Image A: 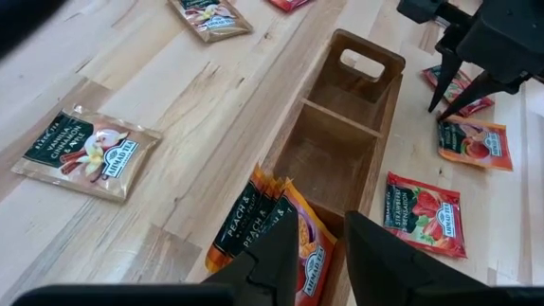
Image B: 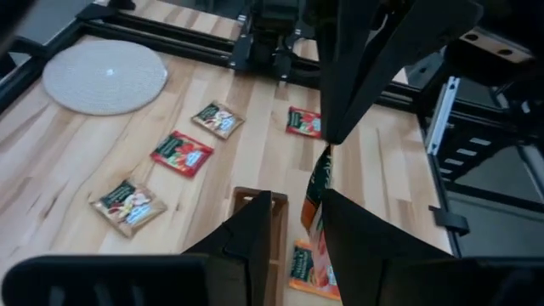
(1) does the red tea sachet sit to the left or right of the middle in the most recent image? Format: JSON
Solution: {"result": "left"}
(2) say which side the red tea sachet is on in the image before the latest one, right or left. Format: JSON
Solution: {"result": "right"}
